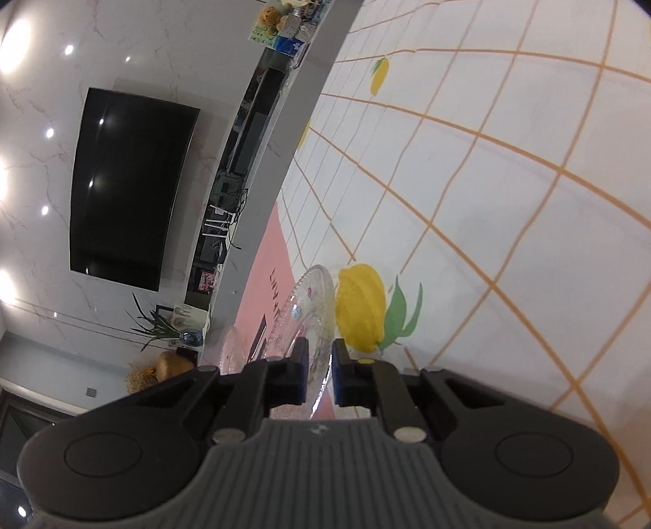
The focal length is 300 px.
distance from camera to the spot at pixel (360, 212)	19.8 cm
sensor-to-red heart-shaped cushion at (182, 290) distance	no red heart-shaped cushion in view
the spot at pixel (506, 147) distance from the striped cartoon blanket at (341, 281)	striped cartoon blanket not found
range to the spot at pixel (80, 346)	198.2 cm
